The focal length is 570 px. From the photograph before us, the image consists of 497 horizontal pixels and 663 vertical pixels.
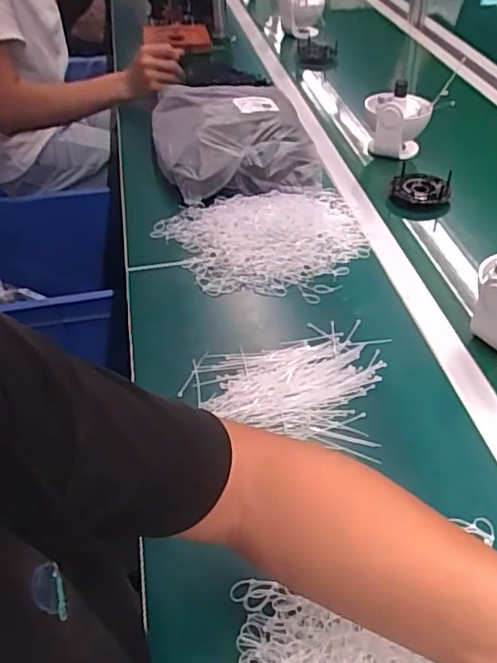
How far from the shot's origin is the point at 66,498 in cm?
26.8

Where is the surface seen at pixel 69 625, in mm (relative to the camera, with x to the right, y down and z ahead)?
(-89, 148, 278)

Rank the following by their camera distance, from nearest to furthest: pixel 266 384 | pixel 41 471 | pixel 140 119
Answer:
1. pixel 41 471
2. pixel 266 384
3. pixel 140 119

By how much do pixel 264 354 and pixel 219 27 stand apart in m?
1.030

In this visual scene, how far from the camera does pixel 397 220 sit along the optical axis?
91.4cm

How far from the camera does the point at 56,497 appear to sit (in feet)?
0.865

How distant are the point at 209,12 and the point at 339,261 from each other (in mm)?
881

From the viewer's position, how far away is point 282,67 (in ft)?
4.986

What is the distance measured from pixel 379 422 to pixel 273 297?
24.2 centimetres

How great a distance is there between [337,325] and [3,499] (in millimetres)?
511

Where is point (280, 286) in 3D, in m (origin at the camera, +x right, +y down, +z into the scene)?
(0.045, -0.055, 0.768)

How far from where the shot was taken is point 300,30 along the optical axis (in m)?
1.615

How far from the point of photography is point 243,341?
2.258 ft

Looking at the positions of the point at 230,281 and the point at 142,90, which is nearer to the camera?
the point at 230,281

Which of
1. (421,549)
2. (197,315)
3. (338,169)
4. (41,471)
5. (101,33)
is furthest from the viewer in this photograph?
(101,33)

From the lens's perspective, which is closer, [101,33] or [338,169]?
[338,169]

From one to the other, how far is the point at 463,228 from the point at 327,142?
1.122 ft

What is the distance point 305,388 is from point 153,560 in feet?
0.796

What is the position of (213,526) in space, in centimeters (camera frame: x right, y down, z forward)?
(-2.2, 12.6, 35.8)

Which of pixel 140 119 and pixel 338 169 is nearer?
pixel 338 169

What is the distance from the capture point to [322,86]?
1412 mm

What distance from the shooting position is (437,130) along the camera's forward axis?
1064mm

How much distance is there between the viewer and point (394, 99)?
1.027m
